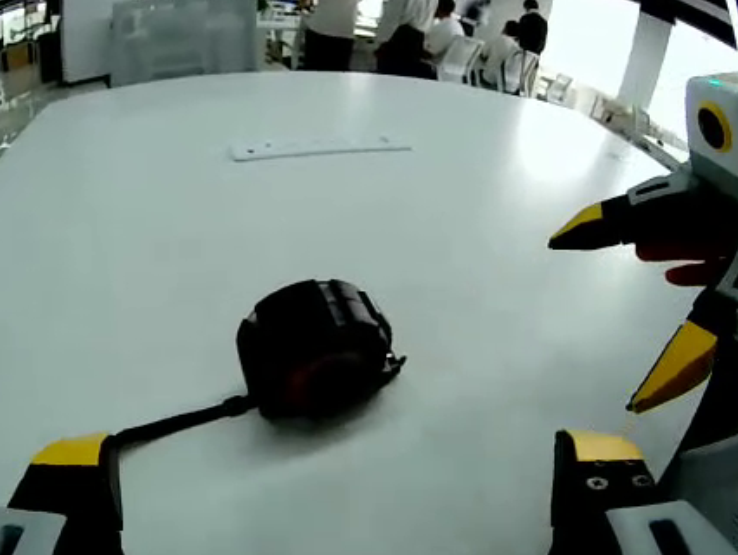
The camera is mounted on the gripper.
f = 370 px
Is there a tape measure in this image? Answer: Yes
The spot at pixel (51, 346) and the spot at pixel (648, 266): how much farther off is the second one? A rough figure will do. Answer: The additional distance from the camera to the spot at pixel (648, 266), beyond the spot at pixel (51, 346), is 230mm.
How far back from the lens is the spot at pixel (600, 427)? A rough figure will do. Answer: From the viewpoint of this photo, the spot at pixel (600, 427) is 235mm away.
